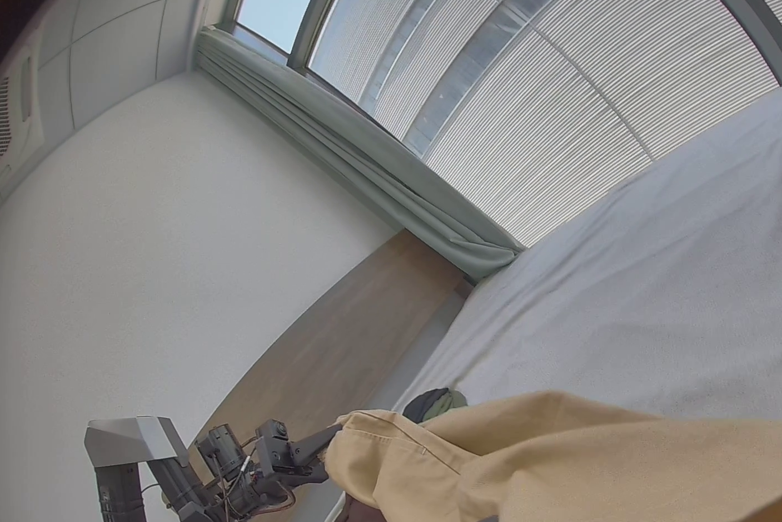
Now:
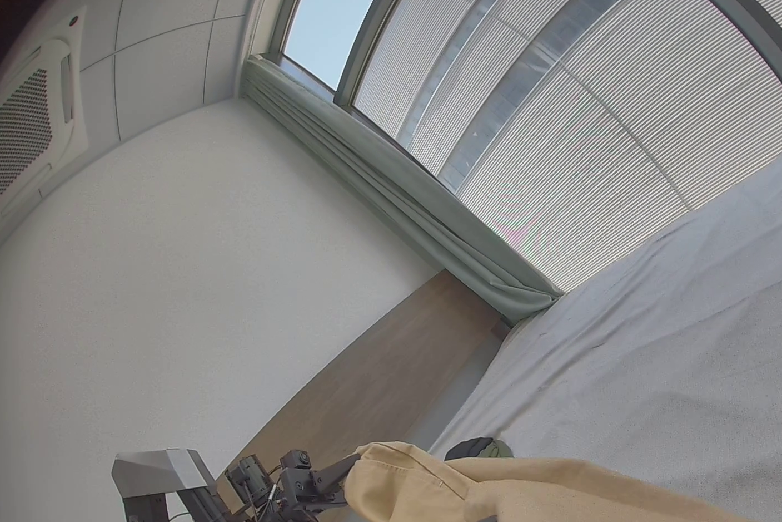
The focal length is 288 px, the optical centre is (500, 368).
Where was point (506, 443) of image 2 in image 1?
[461, 392]
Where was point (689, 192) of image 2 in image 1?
[653, 144]
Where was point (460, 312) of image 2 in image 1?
[421, 271]
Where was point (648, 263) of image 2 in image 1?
[607, 211]
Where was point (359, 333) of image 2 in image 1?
[317, 297]
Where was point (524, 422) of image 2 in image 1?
[479, 370]
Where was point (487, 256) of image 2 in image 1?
[446, 213]
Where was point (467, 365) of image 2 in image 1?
[430, 325]
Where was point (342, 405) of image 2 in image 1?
[302, 370]
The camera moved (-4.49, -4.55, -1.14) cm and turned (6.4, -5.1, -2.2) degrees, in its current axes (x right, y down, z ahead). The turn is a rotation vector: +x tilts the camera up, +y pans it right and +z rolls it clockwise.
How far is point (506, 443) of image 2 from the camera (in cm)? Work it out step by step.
Match in image 1: (461, 392)
Lens distortion: small
Without the rotation = (461, 392) rotated by (-6.4, 5.1, 2.2) degrees = (485, 423)
Shift in x = 485 − 506 = -21 px
Pixels from centre = 485 − 500 = -15 px
Depth = (focal length × move right − pixels from centre × move ahead) / shift = (288 × (-4.49) − (-15) × (-1.14)) / (-21) = (-1293.12 − 17.1) / (-21) = -1310.22 / (-21) = 62.4 cm
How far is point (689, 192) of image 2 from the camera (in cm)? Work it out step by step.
Match in image 1: (653, 144)
Lens distortion: too large to triangulate
Depth by eye ≈ 85.3 cm
